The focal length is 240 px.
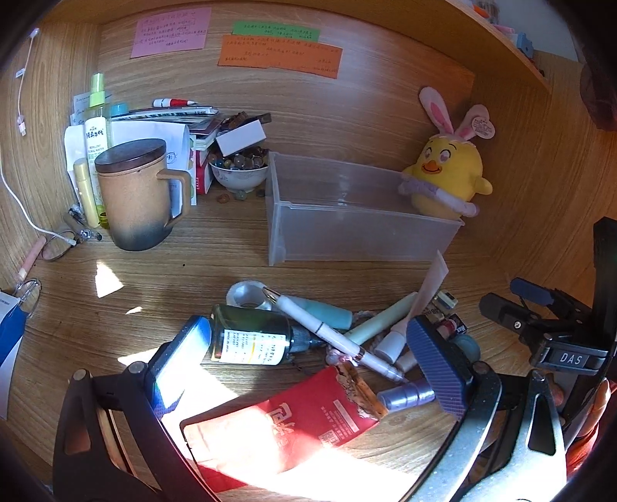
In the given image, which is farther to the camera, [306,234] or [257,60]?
[257,60]

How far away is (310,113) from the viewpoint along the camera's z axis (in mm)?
381

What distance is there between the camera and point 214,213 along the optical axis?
32.1 cm

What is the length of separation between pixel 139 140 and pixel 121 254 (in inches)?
5.59

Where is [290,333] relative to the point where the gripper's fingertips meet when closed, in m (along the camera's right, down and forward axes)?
(-0.012, 0.023, 0.026)

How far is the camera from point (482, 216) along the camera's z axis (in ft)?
1.285

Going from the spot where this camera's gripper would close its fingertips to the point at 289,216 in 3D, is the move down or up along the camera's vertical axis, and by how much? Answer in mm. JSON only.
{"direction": "up", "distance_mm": 67}

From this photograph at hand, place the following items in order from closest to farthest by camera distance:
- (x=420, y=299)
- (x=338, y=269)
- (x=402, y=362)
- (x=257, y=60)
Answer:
(x=402, y=362)
(x=420, y=299)
(x=338, y=269)
(x=257, y=60)

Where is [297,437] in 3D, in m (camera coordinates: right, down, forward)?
(-0.007, 0.121, 0.118)

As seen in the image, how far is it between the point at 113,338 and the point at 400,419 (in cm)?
25.4

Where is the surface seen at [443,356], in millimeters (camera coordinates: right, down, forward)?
(51, 40, 72)

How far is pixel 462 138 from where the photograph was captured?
350 mm

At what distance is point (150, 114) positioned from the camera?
9.40 inches

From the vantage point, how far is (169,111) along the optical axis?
25.1 centimetres

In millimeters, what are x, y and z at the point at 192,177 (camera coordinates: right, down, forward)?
(-169, -106, 306)

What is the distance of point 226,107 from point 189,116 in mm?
116

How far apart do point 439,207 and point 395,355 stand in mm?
294

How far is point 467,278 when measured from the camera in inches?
11.97

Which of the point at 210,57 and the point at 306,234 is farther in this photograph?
the point at 210,57

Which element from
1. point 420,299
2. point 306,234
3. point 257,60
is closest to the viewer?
point 420,299

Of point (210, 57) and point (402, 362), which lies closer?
point (402, 362)

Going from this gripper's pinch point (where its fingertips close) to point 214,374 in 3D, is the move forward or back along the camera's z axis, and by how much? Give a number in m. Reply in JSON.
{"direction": "forward", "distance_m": 0.023}

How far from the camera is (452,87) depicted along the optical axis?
35.5cm

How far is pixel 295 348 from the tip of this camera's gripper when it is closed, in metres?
0.055

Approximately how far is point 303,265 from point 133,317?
19.1cm

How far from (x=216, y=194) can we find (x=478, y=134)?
507 mm

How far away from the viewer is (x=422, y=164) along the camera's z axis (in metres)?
0.400
